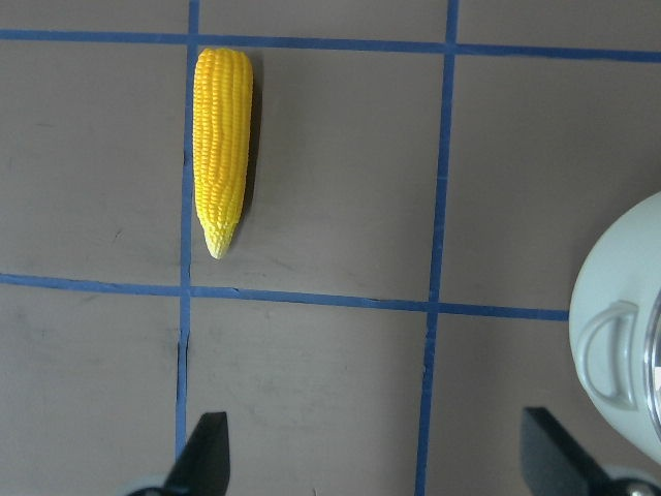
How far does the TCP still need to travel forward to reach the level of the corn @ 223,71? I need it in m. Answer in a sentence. Along the tool axis, the corn @ 223,71 sits beyond the tool tip by 0.264 m.
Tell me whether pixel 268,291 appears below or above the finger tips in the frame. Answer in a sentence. Pixel 268,291 appears above the finger tips in the frame.
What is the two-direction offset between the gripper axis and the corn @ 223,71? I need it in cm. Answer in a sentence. The sideways and vertical offset from the gripper's axis to the corn @ 223,71 is 10.5 cm to the left and 18.1 cm up.
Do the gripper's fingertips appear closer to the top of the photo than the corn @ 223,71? No.
